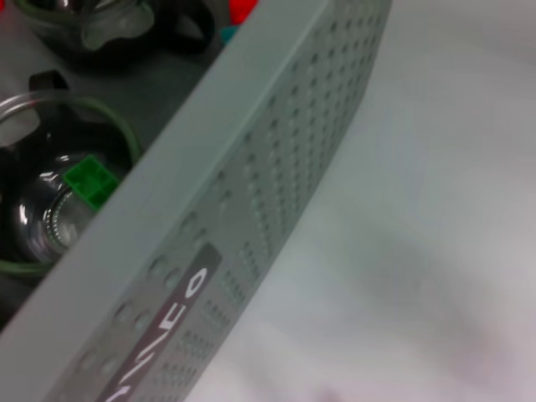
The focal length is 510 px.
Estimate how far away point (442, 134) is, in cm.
24.2
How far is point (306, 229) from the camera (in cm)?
22.9
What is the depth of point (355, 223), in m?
0.230
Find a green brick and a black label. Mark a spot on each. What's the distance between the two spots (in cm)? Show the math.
Green brick: pixel (90, 180), depth ≈ 22.2 cm
Black label: pixel (159, 330), depth ≈ 11.3 cm
Offset in the image plane ≈ 6.4 cm
Depth offset = 22.2 - 11.3 = 10.9 cm
Distance = √(offset in the image plane² + depth offset²) = √(6.4² + 10.9²) = 12.6 cm
